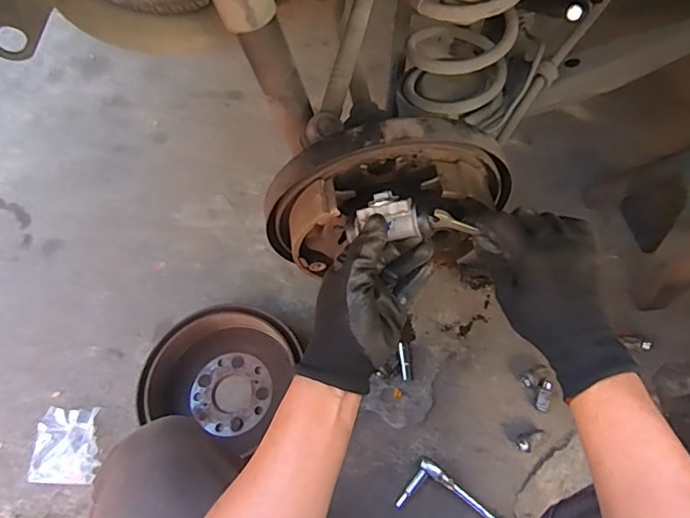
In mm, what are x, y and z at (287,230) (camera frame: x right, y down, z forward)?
(-61, -30, 552)

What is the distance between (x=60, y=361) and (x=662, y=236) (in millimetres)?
1059

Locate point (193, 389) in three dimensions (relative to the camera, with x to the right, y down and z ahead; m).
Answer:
(-0.255, 0.220, 0.872)

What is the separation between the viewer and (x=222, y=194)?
1.09m

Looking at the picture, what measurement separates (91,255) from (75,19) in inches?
21.66

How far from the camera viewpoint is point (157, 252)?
1022 millimetres

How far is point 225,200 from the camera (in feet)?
3.55

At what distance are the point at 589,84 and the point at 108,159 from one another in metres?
0.96

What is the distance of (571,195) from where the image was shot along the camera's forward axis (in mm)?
1000

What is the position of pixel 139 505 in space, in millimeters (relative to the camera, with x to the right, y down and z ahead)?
(-198, 237, 500)

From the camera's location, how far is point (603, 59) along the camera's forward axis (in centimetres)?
65.2

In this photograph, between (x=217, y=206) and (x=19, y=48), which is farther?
(x=217, y=206)

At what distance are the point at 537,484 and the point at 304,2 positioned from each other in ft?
3.76

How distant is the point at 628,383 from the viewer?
38.9cm

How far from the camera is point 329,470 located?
406 millimetres

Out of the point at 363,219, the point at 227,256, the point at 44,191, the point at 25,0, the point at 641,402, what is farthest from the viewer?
the point at 44,191

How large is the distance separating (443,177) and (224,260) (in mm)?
618

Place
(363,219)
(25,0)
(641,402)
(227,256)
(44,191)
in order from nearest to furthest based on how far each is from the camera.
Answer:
(641,402)
(363,219)
(25,0)
(227,256)
(44,191)

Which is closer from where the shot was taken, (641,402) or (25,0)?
(641,402)

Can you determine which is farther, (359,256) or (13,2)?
(13,2)

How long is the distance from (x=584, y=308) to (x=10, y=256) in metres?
1.07

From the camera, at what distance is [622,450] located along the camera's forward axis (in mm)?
370

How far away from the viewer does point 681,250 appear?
826mm
